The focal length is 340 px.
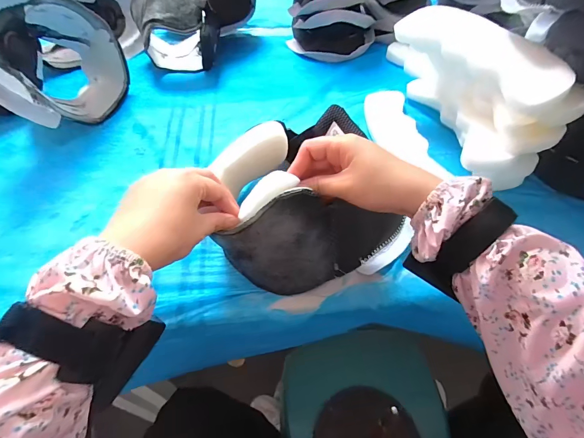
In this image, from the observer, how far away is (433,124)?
0.560 meters

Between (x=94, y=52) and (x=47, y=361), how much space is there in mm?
603

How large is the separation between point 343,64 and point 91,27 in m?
0.457

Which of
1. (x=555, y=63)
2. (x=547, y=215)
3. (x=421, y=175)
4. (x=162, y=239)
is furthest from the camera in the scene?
(x=547, y=215)

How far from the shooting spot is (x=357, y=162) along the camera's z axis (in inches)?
11.67

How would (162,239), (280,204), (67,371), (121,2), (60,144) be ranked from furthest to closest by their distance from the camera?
(121,2), (60,144), (280,204), (162,239), (67,371)

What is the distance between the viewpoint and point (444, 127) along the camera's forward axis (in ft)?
1.804

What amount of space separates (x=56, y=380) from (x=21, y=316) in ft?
0.132

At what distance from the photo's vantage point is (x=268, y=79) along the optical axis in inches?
26.18

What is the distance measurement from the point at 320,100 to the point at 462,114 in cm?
23.8

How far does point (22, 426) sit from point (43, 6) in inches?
21.77

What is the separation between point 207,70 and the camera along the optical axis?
0.695 m

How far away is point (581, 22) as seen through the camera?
1.156ft

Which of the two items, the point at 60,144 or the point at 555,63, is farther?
the point at 60,144

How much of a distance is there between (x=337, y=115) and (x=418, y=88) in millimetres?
300

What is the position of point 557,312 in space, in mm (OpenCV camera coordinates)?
(175, 62, 225)

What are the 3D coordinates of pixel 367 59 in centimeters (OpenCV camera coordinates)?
(15.3, -32.1, 68.8)

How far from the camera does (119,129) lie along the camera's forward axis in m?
0.590

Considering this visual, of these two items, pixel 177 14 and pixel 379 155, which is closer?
pixel 379 155

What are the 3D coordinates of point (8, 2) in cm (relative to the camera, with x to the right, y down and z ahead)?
(-36.2, -27.6, 43.6)

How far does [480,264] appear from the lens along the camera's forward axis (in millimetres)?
255

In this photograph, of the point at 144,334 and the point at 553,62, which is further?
the point at 553,62

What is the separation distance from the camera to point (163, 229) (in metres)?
0.244
